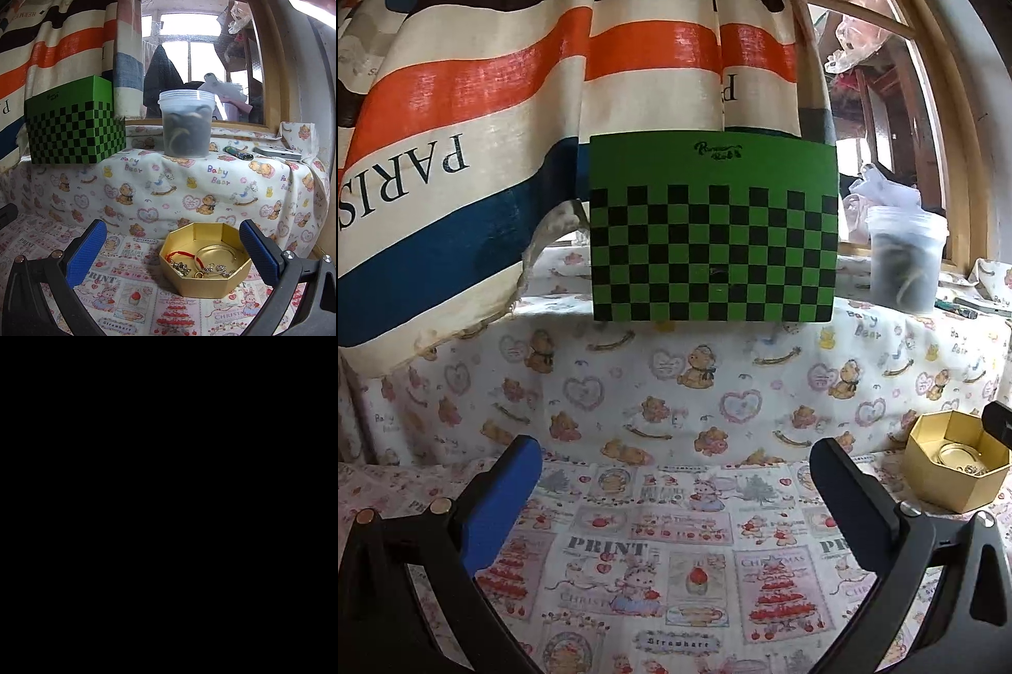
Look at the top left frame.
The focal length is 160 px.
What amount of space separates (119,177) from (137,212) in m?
0.065

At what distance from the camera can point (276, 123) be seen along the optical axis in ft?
1.108

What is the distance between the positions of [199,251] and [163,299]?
100mm

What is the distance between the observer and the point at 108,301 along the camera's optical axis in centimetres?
13.1

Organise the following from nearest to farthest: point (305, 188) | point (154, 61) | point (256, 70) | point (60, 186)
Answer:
point (305, 188) < point (60, 186) < point (256, 70) < point (154, 61)

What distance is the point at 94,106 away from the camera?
199mm

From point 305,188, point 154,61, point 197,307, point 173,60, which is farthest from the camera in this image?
point 154,61

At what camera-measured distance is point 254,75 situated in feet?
1.215

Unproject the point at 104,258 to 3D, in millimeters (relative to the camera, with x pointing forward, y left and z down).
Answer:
(207, 102, 141)

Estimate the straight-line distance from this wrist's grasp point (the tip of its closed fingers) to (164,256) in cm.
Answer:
10.2

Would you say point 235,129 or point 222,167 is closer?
point 222,167

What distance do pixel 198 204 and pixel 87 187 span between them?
0.196 m

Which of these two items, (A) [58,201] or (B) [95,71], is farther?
(B) [95,71]

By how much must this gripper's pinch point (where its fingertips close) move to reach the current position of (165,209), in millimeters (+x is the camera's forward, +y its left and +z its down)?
(122, 10, 24)

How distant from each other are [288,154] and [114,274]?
0.358 metres

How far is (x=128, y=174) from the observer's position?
0.794 feet

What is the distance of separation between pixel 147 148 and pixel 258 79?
384mm

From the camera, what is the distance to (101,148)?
0.760 feet

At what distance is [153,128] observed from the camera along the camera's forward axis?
33.7 cm

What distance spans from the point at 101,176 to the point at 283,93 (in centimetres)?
46.5

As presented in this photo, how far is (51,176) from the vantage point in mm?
260

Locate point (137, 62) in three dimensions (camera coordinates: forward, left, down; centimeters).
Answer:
(25.4, 6.0, -20.4)

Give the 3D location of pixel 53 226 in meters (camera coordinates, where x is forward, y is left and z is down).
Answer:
(0.260, 0.247, 0.123)

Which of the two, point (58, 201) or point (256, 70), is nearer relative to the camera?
point (58, 201)

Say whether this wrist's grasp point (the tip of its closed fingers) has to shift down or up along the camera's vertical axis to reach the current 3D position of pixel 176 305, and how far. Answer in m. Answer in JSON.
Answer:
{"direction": "down", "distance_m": 0.118}

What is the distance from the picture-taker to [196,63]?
42.5cm

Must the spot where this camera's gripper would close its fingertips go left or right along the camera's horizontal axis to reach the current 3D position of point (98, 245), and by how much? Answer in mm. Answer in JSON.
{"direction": "left", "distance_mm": 51}
